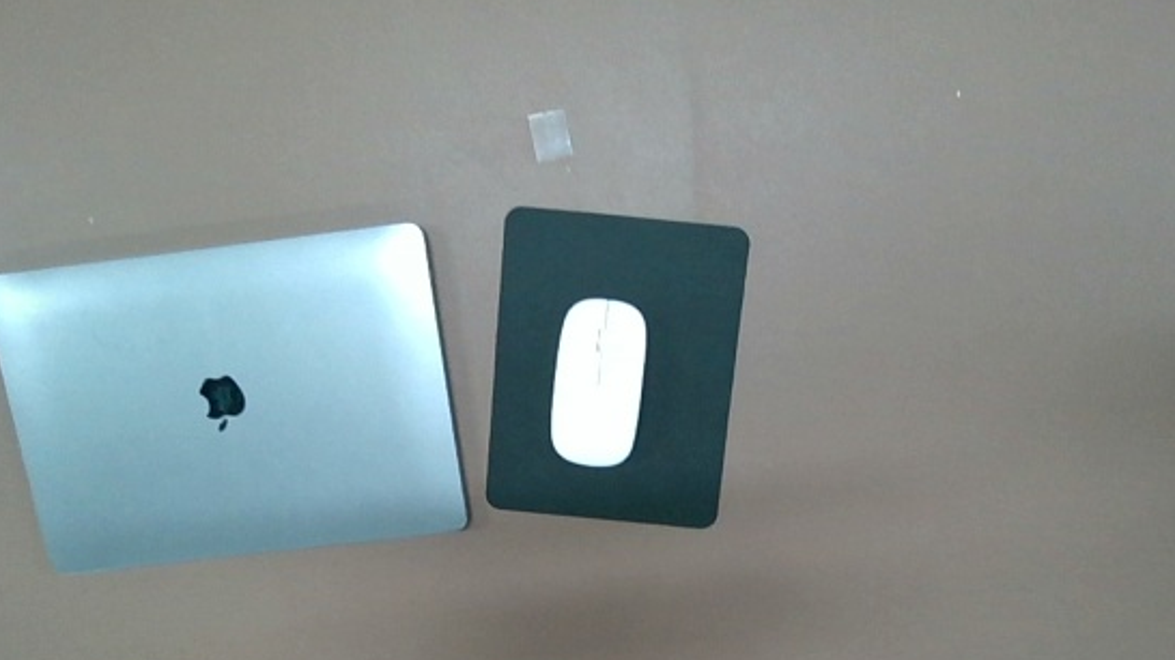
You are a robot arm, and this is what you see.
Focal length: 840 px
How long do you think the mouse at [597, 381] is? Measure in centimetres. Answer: 11.3cm
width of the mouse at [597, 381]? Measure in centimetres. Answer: 5.9cm
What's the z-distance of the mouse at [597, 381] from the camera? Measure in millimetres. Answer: 559mm
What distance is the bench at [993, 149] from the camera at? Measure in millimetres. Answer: 535mm
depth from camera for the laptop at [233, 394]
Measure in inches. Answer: 22.2in
